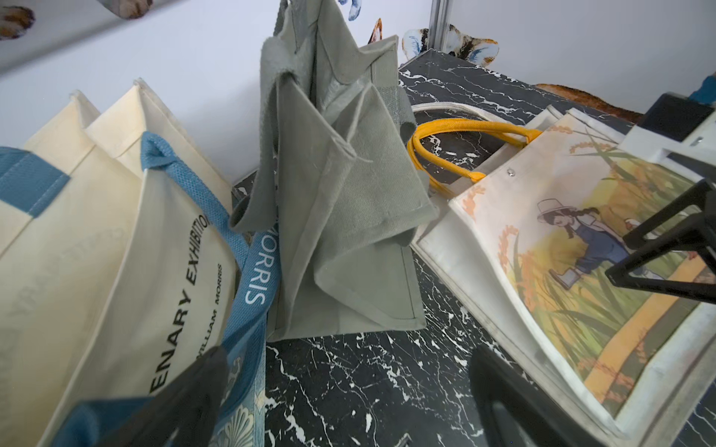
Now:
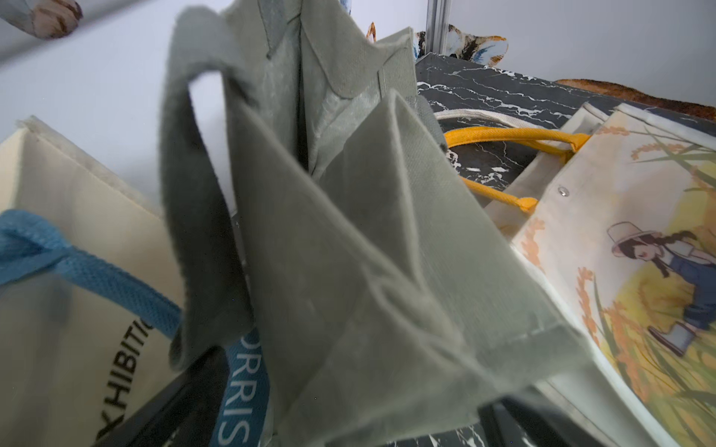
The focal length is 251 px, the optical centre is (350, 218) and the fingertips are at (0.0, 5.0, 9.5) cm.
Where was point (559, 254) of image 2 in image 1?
[491, 212]
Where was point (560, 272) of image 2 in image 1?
[488, 222]
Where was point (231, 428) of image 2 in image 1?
[253, 296]
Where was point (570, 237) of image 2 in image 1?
[506, 204]
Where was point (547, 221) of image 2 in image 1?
[488, 189]
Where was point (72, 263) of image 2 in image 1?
[176, 167]
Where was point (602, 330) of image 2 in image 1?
[512, 265]
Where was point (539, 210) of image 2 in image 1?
[483, 181]
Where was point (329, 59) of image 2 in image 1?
[334, 57]
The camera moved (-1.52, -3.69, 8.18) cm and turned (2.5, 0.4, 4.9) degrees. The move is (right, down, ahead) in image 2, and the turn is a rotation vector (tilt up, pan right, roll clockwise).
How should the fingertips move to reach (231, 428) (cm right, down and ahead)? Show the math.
Same point in image 1: (253, 296)
Lens distortion: small
With the camera's turn undone = (253, 296) rotated by (-2.5, -0.4, -4.9) degrees = (257, 317)
Parallax in y = 317 - 428 = -111 px
Pixels from centre = 317 - 218 = 99 px
Depth = (focal length * move down - pixels from centre * move ahead) / parallax = (251 * (-3.69) - 99 * 8.18) / (-111) = (-926.19 - 809.82) / (-111) = -1736.01 / (-111) = 15.6 cm
Right of the camera: about -7.5 cm
Down from the camera: about 12.3 cm
Offset = (right, down, depth) - fingertips = (-7.5, 12.3, 15.6) - (0.0, 5.0, 9.5) = (-7.5, 7.3, 6.1) cm
Between the fingers? no
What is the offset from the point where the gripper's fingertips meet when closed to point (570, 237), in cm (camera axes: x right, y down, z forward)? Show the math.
Same point in image 1: (506, 204)
Lens distortion: small
With the camera's turn undone = (506, 204) rotated by (-2.5, -0.4, -4.9) degrees = (502, 202)
Parallax in x = 502 - 570 = -68 px
Pixels from centre = 502 - 350 = 152 px
Depth = (focal length * move right - pixels from centre * move ahead) / parallax = (251 * (-1.52) - 152 * 8.18) / (-68) = (-381.52 - 1243.36) / (-68) = -1624.88 / (-68) = 23.9 cm
Right of the camera: about 21.1 cm
Down from the camera: about 1.7 cm
Offset = (right, down, depth) - fingertips = (21.1, 1.7, 23.9) - (0.0, 5.0, 9.5) = (21.1, -3.3, 14.4) cm
Between the fingers? no
